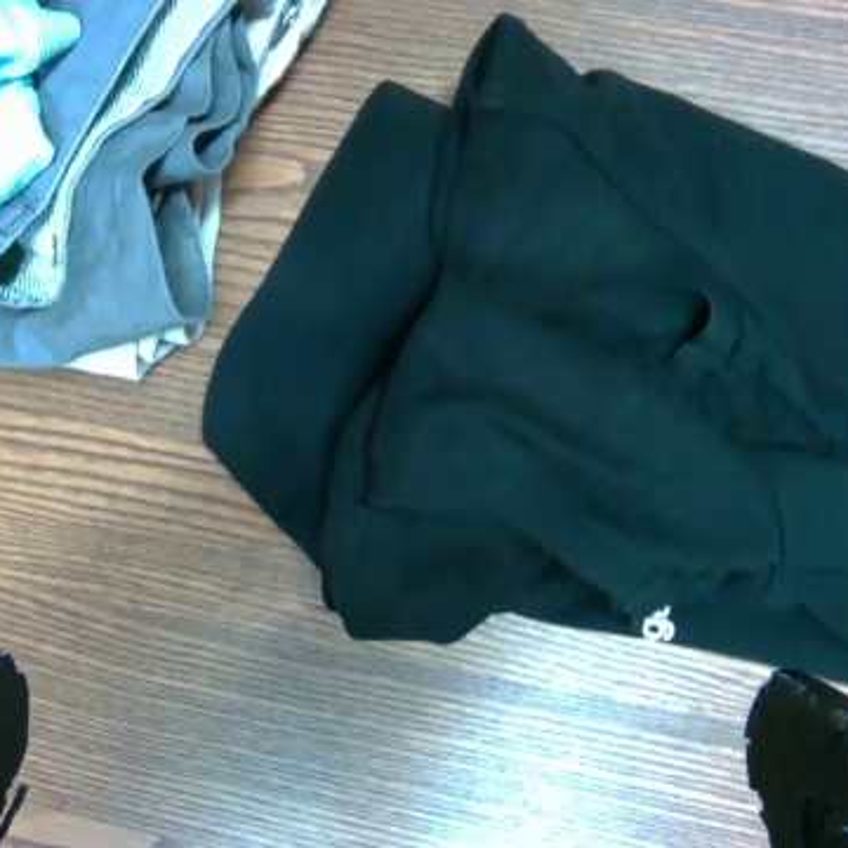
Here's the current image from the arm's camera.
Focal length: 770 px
Could you estimate how far the cloth at pixel 660,387 is from the fingertips of the gripper? I need it in millimetres. Format: JSON -> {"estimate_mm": 235}
